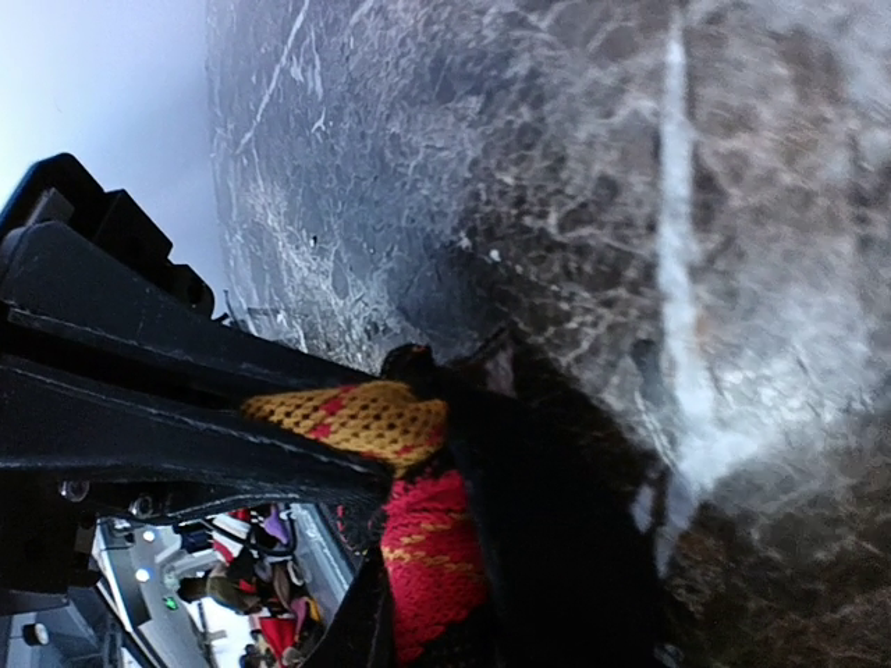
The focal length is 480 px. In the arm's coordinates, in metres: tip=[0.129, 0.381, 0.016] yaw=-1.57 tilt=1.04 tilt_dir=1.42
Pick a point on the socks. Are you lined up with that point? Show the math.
Socks: pixel (433, 558)
Spot straight below the gripper: (485, 552)
Gap right in the picture ≈ 0.020 m, after correcting for the viewing angle (in raw pixels, the point is left of the landing spot)
Gap up in the picture ≈ 0.029 m
Picture right, in the arm's axes = (cos(yaw), sin(yaw)) = (cos(-1.57), sin(-1.57)) = (0.001, -1.000)
Picture up, in the arm's axes = (-sin(yaw), cos(yaw)) = (1.000, 0.001)
Move = gap right × picture right + gap up × picture up = 0.020 × (0.001, -1.000) + 0.029 × (1.000, 0.001) = (0.029, -0.020) m
New position = tip + move = (0.129, 0.381) + (0.029, -0.020) = (0.158, 0.361) m
Distance to move = √(0.029² + (-0.020)²) = 0.035 m
Lined up (within 0.02 m)? 0.035 ≥ 0.02, so no
